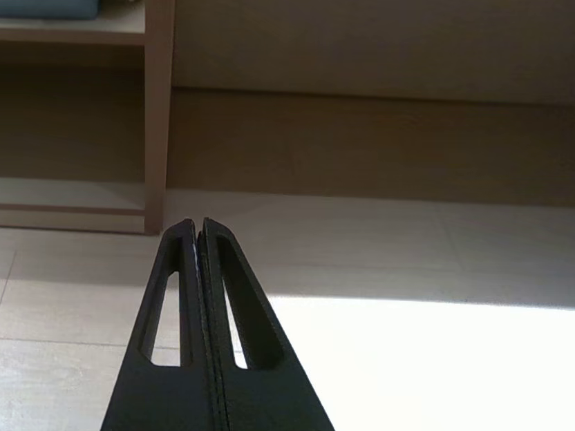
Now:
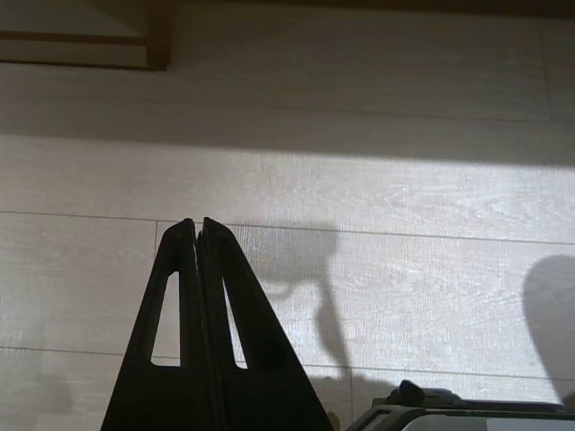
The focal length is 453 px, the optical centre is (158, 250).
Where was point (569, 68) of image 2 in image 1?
[465, 234]
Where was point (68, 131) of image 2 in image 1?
[80, 278]
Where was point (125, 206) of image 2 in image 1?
[125, 335]
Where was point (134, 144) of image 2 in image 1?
[133, 287]
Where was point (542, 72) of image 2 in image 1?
[446, 237]
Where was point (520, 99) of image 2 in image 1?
[435, 255]
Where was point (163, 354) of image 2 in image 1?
out of view
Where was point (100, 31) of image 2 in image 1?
[110, 206]
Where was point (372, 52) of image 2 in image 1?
[315, 223]
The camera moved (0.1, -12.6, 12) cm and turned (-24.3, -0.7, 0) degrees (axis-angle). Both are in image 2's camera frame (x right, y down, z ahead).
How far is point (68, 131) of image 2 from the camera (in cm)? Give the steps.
In image 1: (80, 278)
Lens distortion: small
Without the rotation = (80, 278) rotated by (24.3, 0.7, 0) degrees = (81, 78)
Disparity in y = 78 - 131 = -53 px
Pixels from centre = 78 - 250 = -172 px
Depth = (focal length × move down - pixels from centre × move ahead) / disparity = (453 × (-12.6) - (-172) × 12) / (-53) = (-5707.8 - (-2064)) / (-53) = -3643.8 / (-53) = 68.8 cm
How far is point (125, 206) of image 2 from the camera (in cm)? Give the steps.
In image 1: (125, 335)
Lens distortion: small
Without the rotation = (125, 335) rotated by (24.3, 0.7, 0) degrees = (130, 140)
Disparity in y = 140 - 206 = -66 px
Pixels from centre = 140 - 250 = -110 px
Depth = (focal length × move down - pixels from centre × move ahead) / disparity = (453 × (-12.6) - (-110) × 12) / (-66) = (-5707.8 - (-1320)) / (-66) = -4387.8 / (-66) = 66.5 cm
